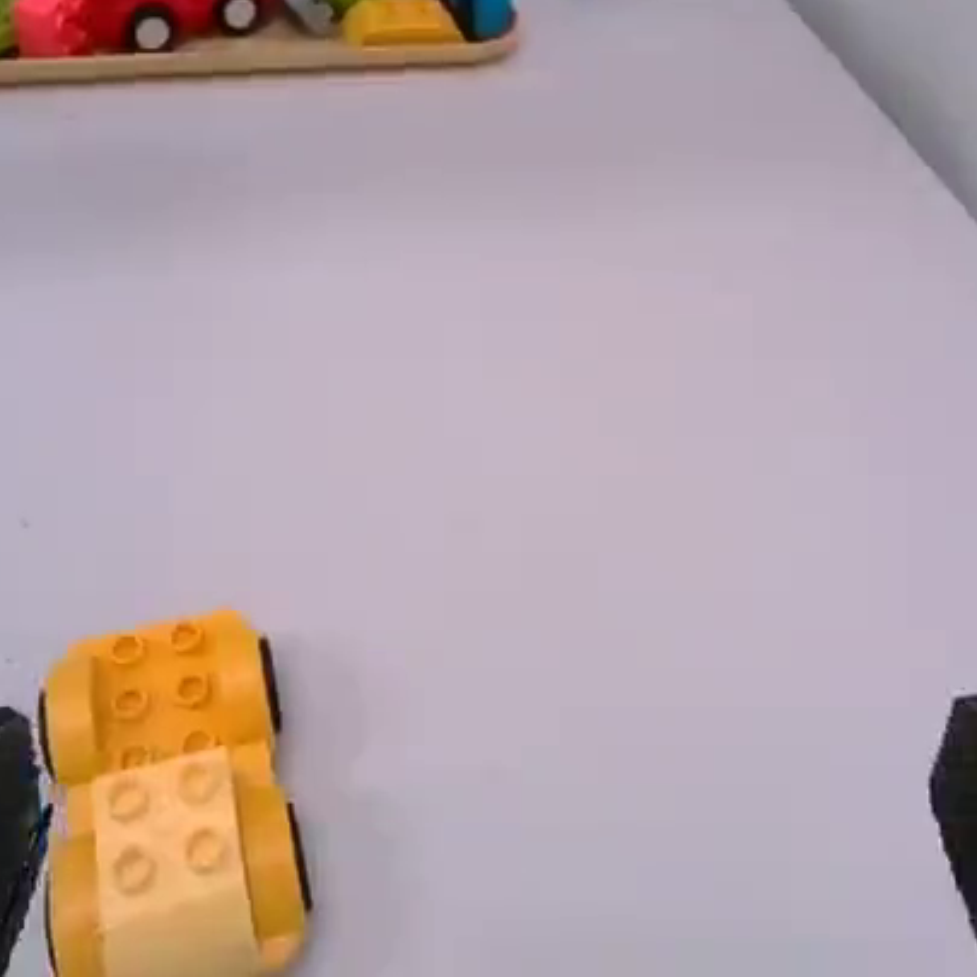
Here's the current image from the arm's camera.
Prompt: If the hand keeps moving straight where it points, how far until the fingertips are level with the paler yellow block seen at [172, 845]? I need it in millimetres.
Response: That'd be 80 millimetres.

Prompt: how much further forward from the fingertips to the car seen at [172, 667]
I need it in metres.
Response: Approx. 0.134 metres.

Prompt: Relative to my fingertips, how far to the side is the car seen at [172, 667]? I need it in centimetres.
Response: Something like 8.8 centimetres to the left.

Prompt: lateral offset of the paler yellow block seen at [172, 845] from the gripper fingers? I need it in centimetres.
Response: It comes to 7.3 centimetres to the left.

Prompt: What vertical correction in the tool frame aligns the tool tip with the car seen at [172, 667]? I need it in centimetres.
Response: The gripper should go 10.6 centimetres down.

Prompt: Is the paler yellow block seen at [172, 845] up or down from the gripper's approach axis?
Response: It's down.

